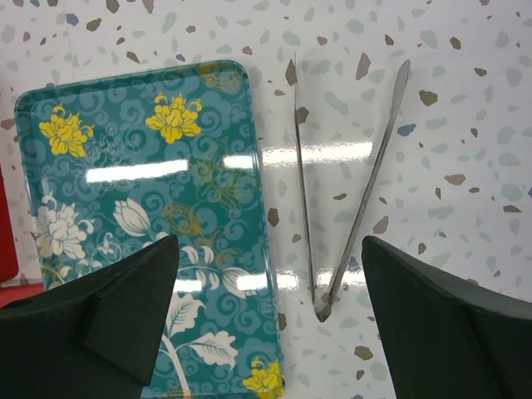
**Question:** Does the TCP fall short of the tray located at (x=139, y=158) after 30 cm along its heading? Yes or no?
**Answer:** No

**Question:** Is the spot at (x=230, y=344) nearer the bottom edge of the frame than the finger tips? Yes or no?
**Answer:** Yes.

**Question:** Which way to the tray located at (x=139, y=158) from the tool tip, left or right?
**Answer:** Hmm, left.

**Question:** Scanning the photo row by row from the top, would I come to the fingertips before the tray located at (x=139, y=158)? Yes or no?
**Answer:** No.

